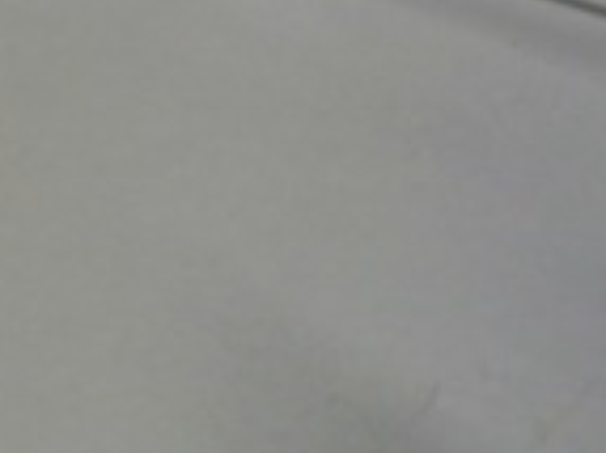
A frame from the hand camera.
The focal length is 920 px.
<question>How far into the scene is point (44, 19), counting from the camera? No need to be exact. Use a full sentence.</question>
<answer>The camera depth at point (44, 19) is 0.25 m.</answer>
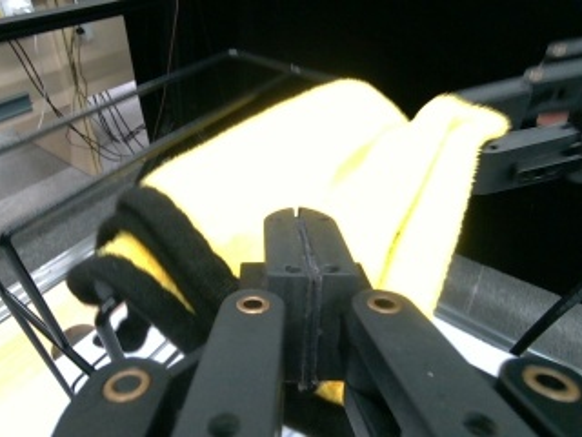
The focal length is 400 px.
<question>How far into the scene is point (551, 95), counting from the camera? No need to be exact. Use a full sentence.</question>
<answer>The camera depth at point (551, 95) is 0.19 m.</answer>
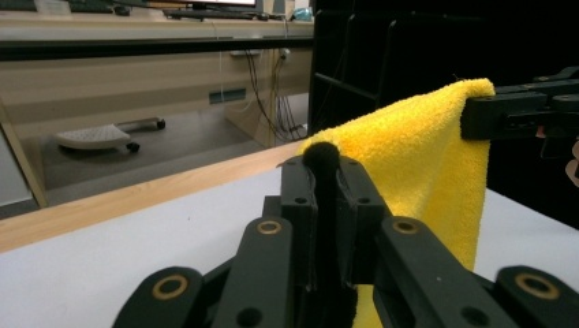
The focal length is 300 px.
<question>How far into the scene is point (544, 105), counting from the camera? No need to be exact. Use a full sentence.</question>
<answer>The camera depth at point (544, 105) is 0.15 m.</answer>
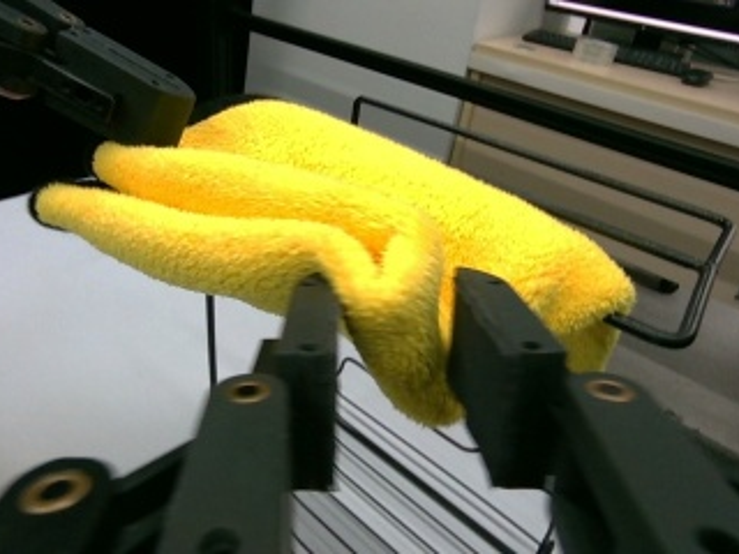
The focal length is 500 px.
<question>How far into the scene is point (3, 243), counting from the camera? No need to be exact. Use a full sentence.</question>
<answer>The camera depth at point (3, 243) is 0.55 m.</answer>
